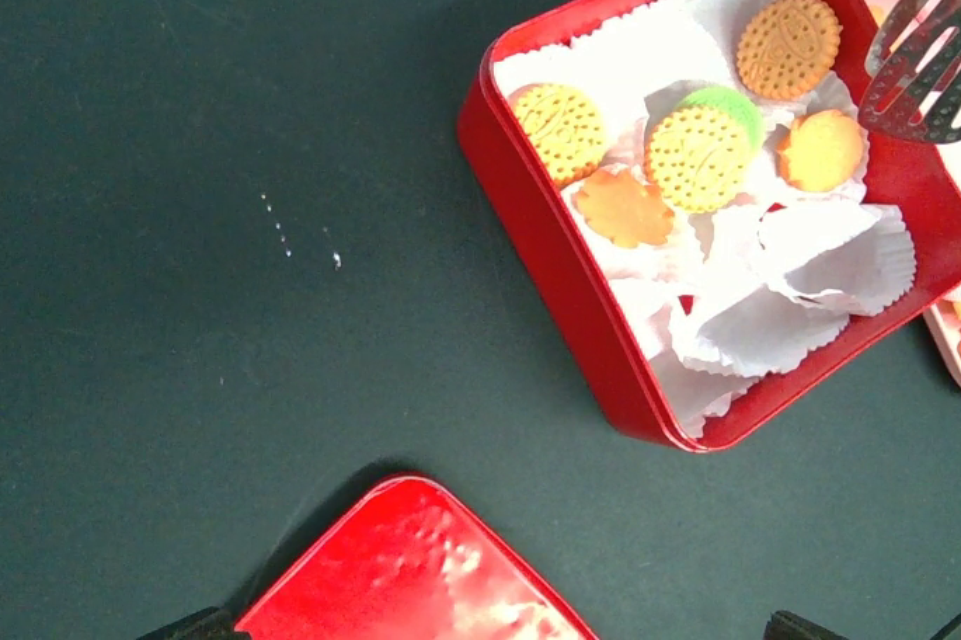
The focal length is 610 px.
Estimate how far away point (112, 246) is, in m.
0.244
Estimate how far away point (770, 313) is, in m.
0.290
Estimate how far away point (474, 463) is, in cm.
26.9
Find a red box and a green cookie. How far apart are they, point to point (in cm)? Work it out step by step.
Red box: pixel (908, 184), depth ≈ 29.3 cm
Green cookie: pixel (723, 98), depth ≈ 28.8 cm
Offset in the image plane ≈ 10.0 cm
Depth offset = 29.3 - 28.8 = 0.5 cm
Distance = √(offset in the image plane² + depth offset²) = √(10.0² + 0.5²) = 10.0 cm
